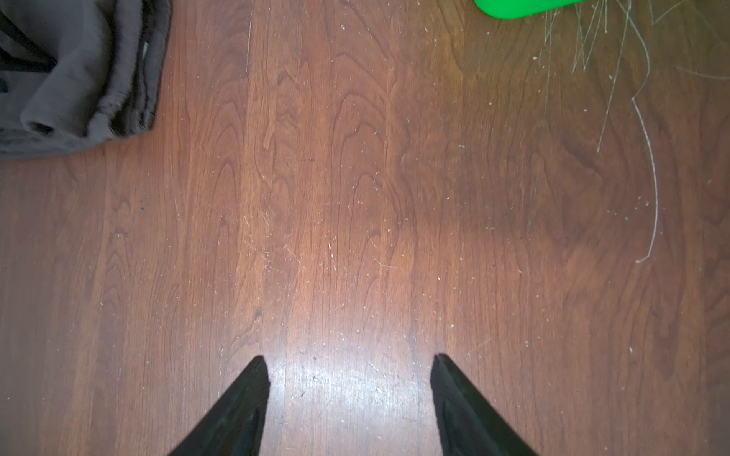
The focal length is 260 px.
Question: Please give distance of point (330, 182) from point (563, 21). Report lengths in cm. Tell me briefly.
Answer: Roughly 22.4 cm in a straight line.

Question: Quick check: how far is point (499, 160) from point (608, 411), in cm? Tell me briefly.
Answer: ~18.0 cm

Question: Find the distance between point (207, 139) and point (339, 177). Report lengths in cm. Tell me briefly.
Answer: My estimate is 15.1 cm.

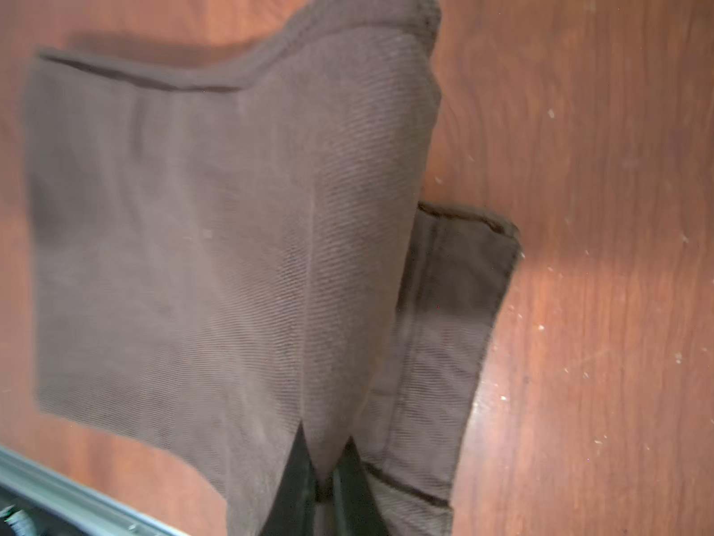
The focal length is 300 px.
Question: Please give distance of point (2, 348) from point (516, 315). Report lengths in cm. Tell me briefly.
Answer: Roughly 48.4 cm in a straight line.

Question: Quick check: how far is point (577, 294) from point (100, 485), in cm? Tell me briefly.
Answer: ~42.0 cm

Question: Find the distance between point (553, 391) and point (300, 440). Report lengths in cm. Tell me briefly.
Answer: My estimate is 14.3 cm.

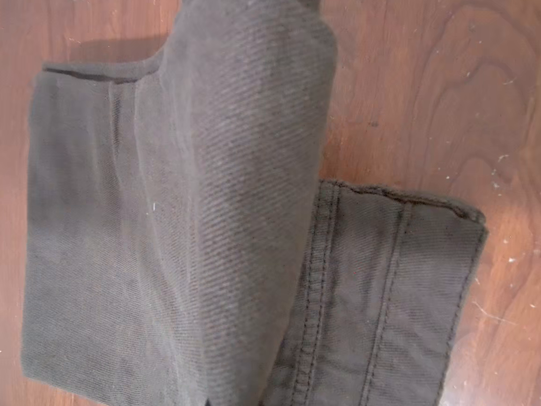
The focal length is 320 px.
Question: Please give distance of point (138, 8) from point (332, 4). Report lengths in cm. Tell me briefly.
Answer: Roughly 15.4 cm in a straight line.

Question: Quick check: how far is point (396, 330) from point (439, 121), in cm? Tell me briefly.
Answer: ~10.9 cm

Question: Find the distance between point (419, 211) and point (4, 162). Report lengths in cm. Tell me briefly.
Answer: My estimate is 40.0 cm.

